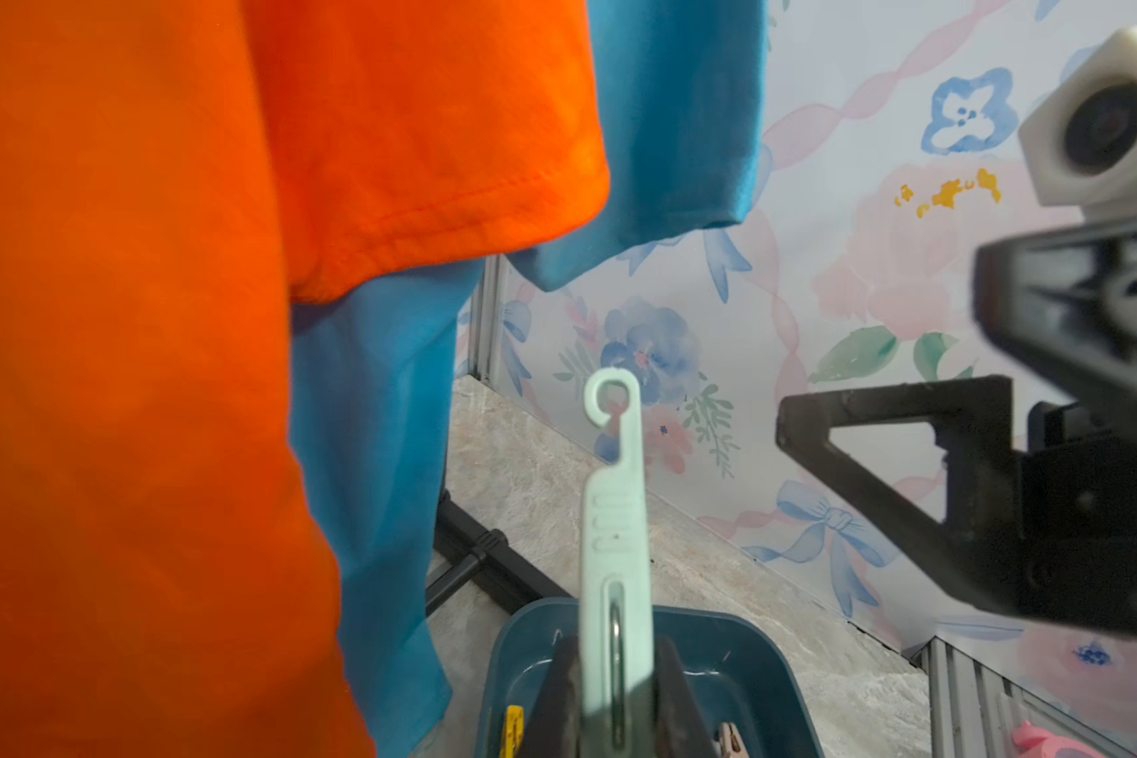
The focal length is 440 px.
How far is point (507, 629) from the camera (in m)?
0.338
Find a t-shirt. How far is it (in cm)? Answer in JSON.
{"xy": [235, 157], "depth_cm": 7.8}
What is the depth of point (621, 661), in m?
0.079
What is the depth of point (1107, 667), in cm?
44.6
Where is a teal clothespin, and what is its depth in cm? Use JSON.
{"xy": [618, 699], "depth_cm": 7.3}
